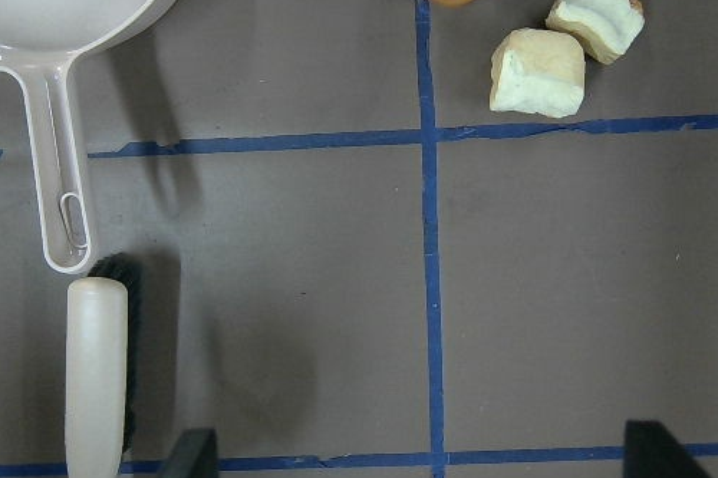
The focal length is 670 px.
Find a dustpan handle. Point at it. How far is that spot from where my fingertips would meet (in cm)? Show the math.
Where the fingertips would meet: at (415, 440), depth: about 16.0 cm
Dustpan handle: at (55, 131), depth: about 39.7 cm
Ahead = object depth - fingertip depth = 39.7 - 16.0 = 23.7 cm
Right of the fingertips: about -19.6 cm
Down from the fingertips: about -9.8 cm
Distance = sqrt(ahead^2 + right^2 + down^2) = sqrt(23.7^2 + (-19.6)^2 + (-9.8)^2) = 32.3 cm
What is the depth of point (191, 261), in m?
0.479
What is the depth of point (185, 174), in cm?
47.1
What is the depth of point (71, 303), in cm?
43.1
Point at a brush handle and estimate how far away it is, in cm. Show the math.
Location: (96, 300)
Edge pixels: (67, 402), (124, 403)
Size in pixels = sqrt((124 - 67)^2 + (403 - 402)^2) = 57 px
True size: about 3.6 cm
Distance = focal length * true size / size in pixels = 670 * 3.6 / 57 = 42.3 cm
